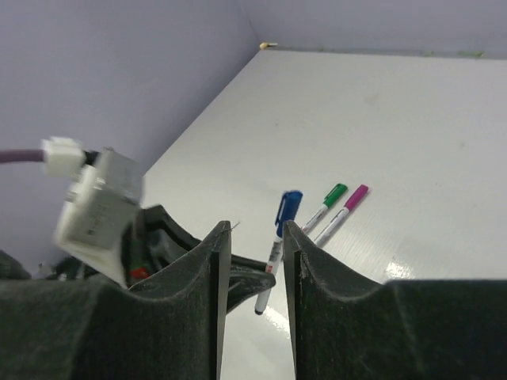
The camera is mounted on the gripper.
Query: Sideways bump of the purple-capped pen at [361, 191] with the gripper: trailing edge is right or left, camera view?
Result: left
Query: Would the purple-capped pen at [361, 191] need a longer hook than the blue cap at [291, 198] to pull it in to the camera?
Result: yes
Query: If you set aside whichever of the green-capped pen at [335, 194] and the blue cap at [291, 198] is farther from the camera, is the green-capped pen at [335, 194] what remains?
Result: no
